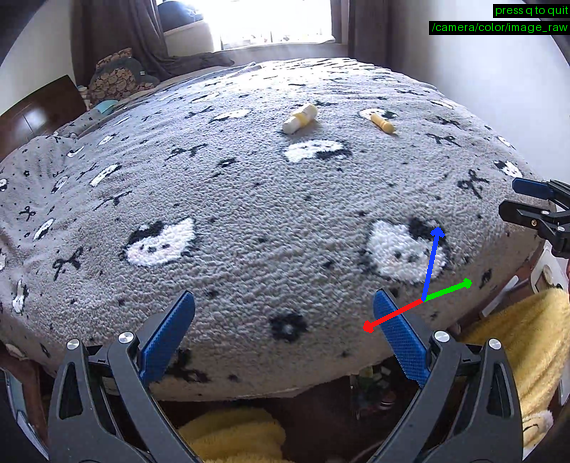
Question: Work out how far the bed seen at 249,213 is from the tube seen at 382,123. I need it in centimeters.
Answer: 29.2

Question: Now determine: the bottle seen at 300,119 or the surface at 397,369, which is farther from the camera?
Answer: surface at 397,369

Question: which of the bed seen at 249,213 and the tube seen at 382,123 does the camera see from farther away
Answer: tube

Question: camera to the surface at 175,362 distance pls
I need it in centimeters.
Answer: 14.4

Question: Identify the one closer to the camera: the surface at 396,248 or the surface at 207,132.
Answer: surface at 396,248

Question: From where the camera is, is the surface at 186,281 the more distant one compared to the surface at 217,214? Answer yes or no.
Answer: No

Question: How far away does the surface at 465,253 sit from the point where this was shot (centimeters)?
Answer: 17.1

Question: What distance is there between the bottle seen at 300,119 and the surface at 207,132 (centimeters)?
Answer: 18.2

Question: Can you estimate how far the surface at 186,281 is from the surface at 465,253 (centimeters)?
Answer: 27.5

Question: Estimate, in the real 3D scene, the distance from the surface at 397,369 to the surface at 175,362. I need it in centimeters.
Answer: 57.0

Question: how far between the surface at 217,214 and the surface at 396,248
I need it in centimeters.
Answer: 18.0

